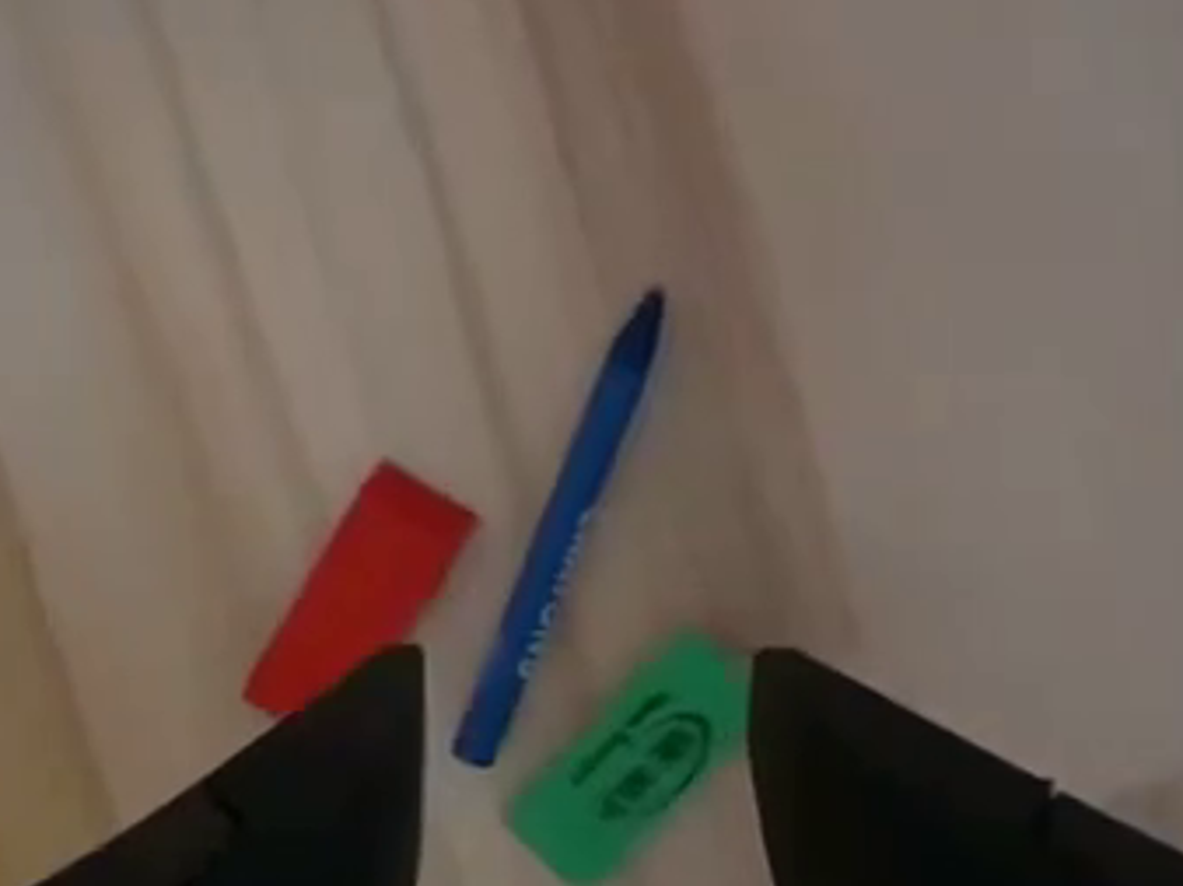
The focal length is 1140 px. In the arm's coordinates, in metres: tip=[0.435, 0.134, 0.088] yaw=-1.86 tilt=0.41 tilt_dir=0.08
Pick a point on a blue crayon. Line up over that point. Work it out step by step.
Blue crayon: pixel (558, 530)
Going straight down, the gripper lands at: (649, 634)
Gap right in the picture ≈ -0.016 m
Gap up in the picture ≈ 0.018 m
Picture right, in the arm's axes = (cos(yaw), sin(yaw)) = (cos(-1.86), sin(-1.86)) = (-0.285, -0.958)
Picture up, in the arm's axes = (-sin(yaw), cos(yaw)) = (0.958, -0.285)
Move = gap right × picture right + gap up × picture up = -0.016 × (-0.285, -0.958) + 0.018 × (0.958, -0.285) = (0.022, 0.010) m
Target = tip + move = (0.435, 0.134) + (0.022, 0.010) = (0.457, 0.144) m
Distance to move = √(0.022² + 0.010²) = 0.024 m
Lined up to begin with (within 0.02 m)? 0.024 ≥ 0.02, so no
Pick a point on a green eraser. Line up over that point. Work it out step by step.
Green eraser: pixel (628, 761)
Going straight down, the gripper lands at: (649, 634)
Gap right in the picture ≈ -0.004 m
Gap up in the picture ≈ -0.023 m
Picture right, in the arm's axes = (cos(yaw), sin(yaw)) = (cos(-1.86), sin(-1.86)) = (-0.285, -0.958)
Picture up, in the arm's axes = (-sin(yaw), cos(yaw)) = (0.958, -0.285)
Move = gap right × picture right + gap up × picture up = -0.004 × (-0.285, -0.958) + (-0.023) × (0.958, -0.285) = (-0.021, 0.010) m
Target = tip + move = (0.435, 0.134) + (-0.021, 0.010) = (0.414, 0.144) m
Distance to move = √((-0.021)² + 0.010²) = 0.023 m
Lined up to begin with (within 0.02 m)? 0.023 ≥ 0.02, so no
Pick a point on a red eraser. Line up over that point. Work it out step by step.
Red eraser: pixel (362, 586)
Going straight down, the gripper lands at: (649, 634)
Gap right in the picture ≈ -0.050 m
Gap up in the picture ≈ 0.008 m
Picture right, in the arm's axes = (cos(yaw), sin(yaw)) = (cos(-1.86), sin(-1.86)) = (-0.285, -0.958)
Picture up, in the arm's axes = (-sin(yaw), cos(yaw)) = (0.958, -0.285)
Move = gap right × picture right + gap up × picture up = -0.050 × (-0.285, -0.958) + 0.008 × (0.958, -0.285) = (0.022, 0.046) m
Target = tip + move = (0.435, 0.134) + (0.022, 0.046) = (0.457, 0.180) m
Distance to move = √(0.022² + 0.046²) = 0.051 m
Lined up to begin with (within 0.02 m)? 0.051 ≥ 0.02, so no
